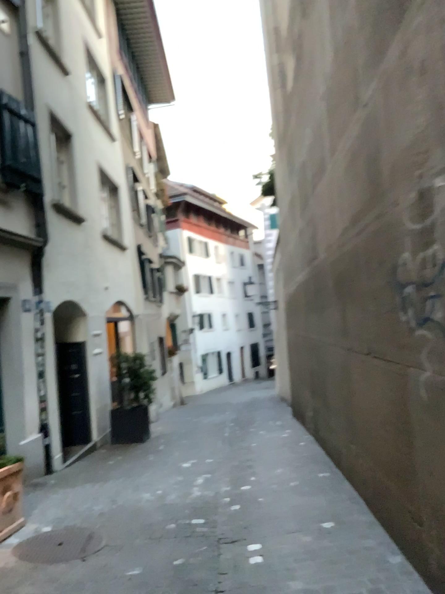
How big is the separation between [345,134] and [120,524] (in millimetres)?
3687

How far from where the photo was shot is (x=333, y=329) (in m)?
4.94

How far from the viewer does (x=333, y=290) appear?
4801 millimetres

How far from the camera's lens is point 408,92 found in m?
2.42

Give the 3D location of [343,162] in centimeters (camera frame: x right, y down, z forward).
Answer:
(99, -104, 406)

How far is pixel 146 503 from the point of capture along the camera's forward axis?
4715 mm

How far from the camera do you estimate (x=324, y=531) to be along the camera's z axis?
11.9 feet

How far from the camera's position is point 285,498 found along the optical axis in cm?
447

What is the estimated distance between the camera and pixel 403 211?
2.58 metres

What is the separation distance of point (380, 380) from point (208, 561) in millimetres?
1659

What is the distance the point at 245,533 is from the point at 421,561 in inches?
55.5

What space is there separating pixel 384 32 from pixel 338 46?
1.32 m

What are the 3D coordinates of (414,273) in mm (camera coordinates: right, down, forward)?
(963, -83, 2479)

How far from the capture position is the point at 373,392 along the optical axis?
3.55 metres

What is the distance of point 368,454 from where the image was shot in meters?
3.81

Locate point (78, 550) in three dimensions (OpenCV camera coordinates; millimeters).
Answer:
(-1057, 1920, 3688)
